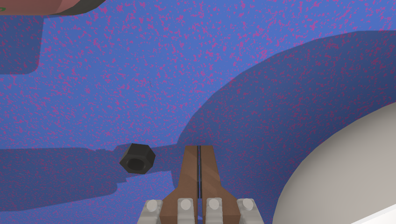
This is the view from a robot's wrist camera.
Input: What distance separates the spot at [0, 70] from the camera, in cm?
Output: roughly 7.9 centimetres
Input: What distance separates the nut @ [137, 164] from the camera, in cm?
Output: roughly 11.2 centimetres
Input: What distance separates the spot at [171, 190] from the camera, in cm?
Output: roughly 13.8 centimetres
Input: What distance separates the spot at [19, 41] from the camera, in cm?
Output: roughly 7.2 centimetres
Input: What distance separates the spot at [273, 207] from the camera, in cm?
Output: roughly 15.8 centimetres
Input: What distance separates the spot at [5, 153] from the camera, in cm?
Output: roughly 11.0 centimetres
